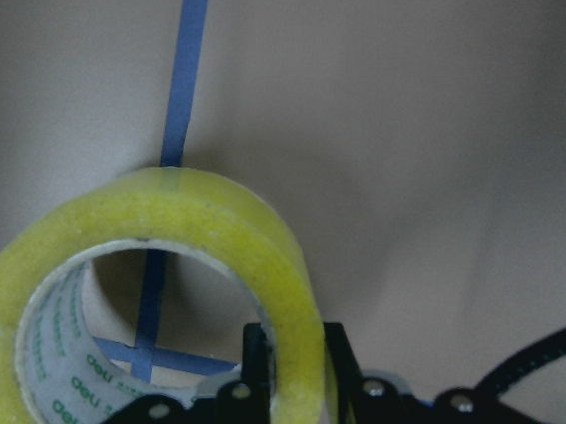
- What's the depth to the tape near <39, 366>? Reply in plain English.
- Approximately 15.0 cm.
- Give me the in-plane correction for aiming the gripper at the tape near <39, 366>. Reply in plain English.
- Just 8.3 cm to the left and 0.0 cm down.
